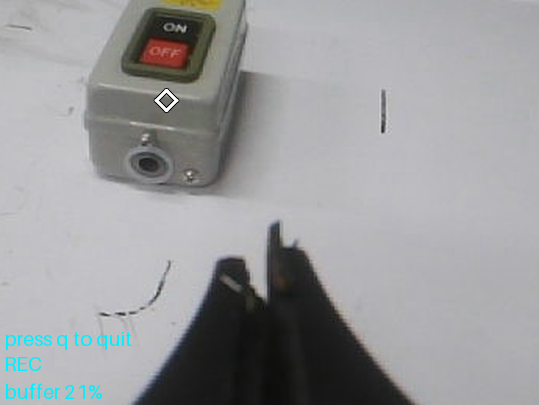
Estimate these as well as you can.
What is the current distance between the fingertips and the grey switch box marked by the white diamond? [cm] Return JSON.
{"value_cm": 20.0}
